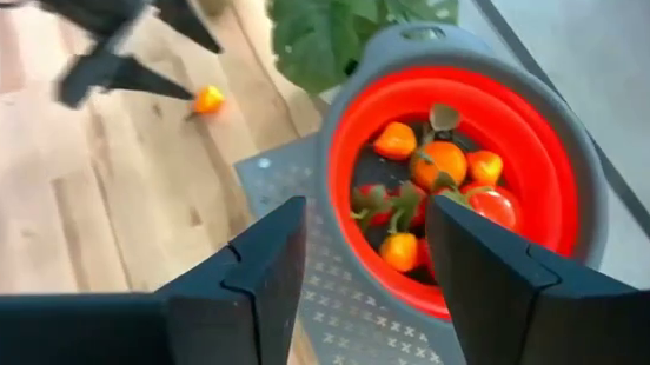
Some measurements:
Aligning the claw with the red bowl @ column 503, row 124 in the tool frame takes 12.3 cm to the right and 3.3 cm down.
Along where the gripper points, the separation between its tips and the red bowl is 20.3 cm.
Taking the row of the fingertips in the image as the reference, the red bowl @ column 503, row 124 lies above it.
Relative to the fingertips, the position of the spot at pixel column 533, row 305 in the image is lower.
